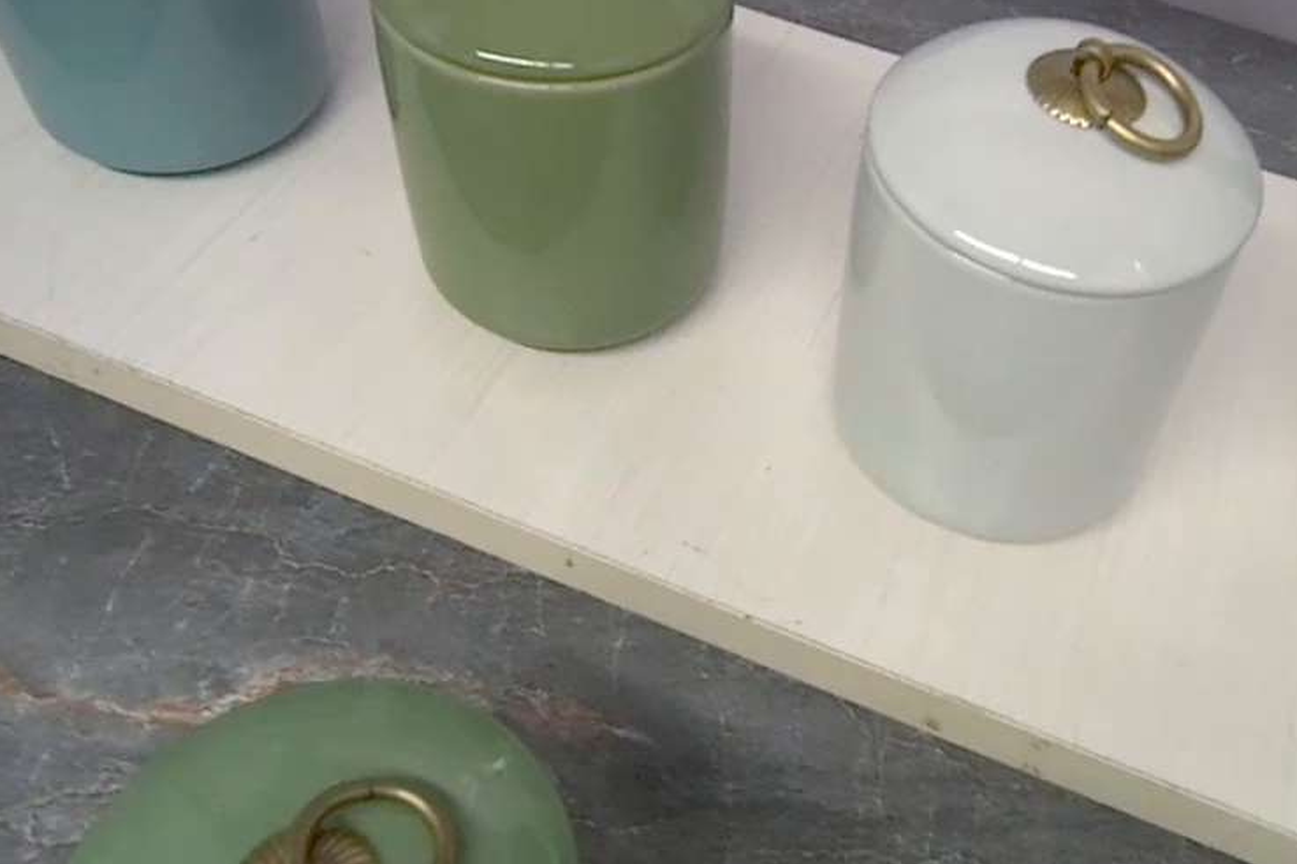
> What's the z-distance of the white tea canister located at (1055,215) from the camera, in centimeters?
20.5cm
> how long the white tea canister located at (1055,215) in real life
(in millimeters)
97mm
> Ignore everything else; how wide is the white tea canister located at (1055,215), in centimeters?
6.9cm
